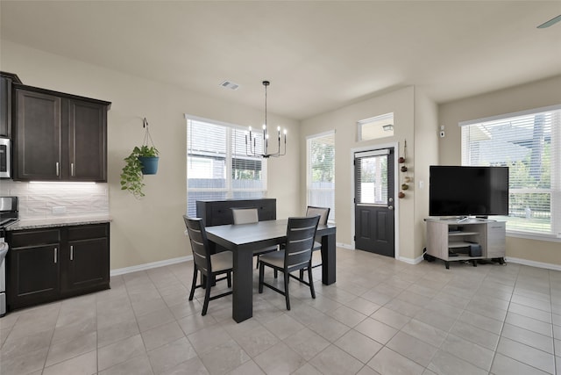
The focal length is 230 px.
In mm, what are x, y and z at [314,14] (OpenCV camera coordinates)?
(342, -1752, 2369)

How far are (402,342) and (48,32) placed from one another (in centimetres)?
486

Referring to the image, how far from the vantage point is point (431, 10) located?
2318 mm

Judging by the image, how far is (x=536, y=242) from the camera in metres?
3.83

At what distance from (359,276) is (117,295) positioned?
128 inches

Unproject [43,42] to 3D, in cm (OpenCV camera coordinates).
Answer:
(-290, -177, 285)

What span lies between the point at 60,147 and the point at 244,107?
3089 mm

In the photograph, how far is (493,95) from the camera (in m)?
4.24

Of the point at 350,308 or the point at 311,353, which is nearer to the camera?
the point at 311,353

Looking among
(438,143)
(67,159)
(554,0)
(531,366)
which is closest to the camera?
(531,366)

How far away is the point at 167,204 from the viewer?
400cm

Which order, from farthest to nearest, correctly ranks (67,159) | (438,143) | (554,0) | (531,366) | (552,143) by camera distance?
1. (438,143)
2. (552,143)
3. (67,159)
4. (554,0)
5. (531,366)

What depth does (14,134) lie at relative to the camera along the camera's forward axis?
263cm

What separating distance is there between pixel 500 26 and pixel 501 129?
2.38 m

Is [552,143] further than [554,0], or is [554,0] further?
[552,143]

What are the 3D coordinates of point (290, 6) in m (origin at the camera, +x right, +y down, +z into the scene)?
(0.10, -1.75, 2.26)

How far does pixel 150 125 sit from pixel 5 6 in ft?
5.90

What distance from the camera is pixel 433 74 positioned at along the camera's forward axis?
3.60 m

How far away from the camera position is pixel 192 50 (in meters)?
2.99

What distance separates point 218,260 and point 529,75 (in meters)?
5.35

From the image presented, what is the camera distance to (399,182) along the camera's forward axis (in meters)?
4.26

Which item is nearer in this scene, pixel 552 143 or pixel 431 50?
pixel 431 50

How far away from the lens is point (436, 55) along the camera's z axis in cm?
311
